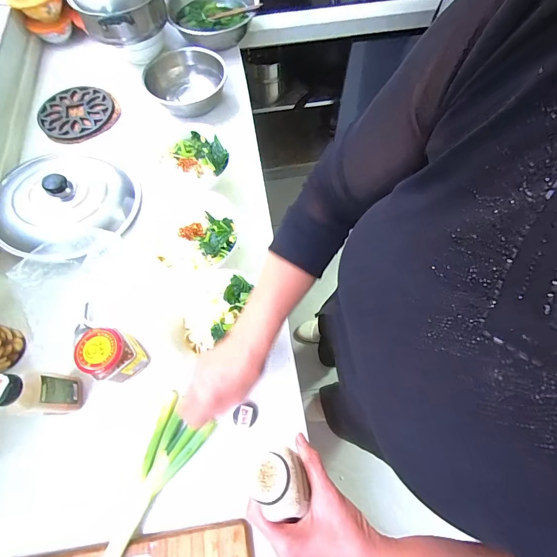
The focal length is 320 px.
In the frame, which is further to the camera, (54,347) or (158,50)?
(158,50)

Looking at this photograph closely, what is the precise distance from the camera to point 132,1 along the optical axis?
78.7cm

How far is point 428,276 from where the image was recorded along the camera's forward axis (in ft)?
0.691

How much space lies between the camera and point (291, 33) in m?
1.003

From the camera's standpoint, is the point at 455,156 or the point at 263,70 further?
the point at 263,70

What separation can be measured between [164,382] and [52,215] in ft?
1.413

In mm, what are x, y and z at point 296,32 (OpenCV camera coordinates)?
(58, -775, 1007)

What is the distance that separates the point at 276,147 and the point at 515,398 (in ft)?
5.453

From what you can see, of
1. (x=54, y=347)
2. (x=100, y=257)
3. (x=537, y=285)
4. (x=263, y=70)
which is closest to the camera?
(x=537, y=285)

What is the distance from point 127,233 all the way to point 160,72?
45.8 centimetres

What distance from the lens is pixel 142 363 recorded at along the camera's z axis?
0.562m

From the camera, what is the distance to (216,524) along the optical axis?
476 mm

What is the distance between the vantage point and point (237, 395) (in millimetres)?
386

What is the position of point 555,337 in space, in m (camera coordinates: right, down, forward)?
(0.132, 0.028, 0.151)

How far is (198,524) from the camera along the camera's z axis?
490 millimetres

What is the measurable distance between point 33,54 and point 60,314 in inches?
34.45

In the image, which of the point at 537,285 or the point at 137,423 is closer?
the point at 537,285

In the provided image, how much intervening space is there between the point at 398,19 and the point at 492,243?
1.212 metres

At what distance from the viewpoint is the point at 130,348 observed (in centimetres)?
52.4

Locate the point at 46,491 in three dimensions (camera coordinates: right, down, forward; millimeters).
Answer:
(-551, 506, 758)

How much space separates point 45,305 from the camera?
1.838ft

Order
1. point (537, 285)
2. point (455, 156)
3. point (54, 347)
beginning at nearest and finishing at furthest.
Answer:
point (537, 285), point (455, 156), point (54, 347)

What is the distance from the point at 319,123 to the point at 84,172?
1.214m
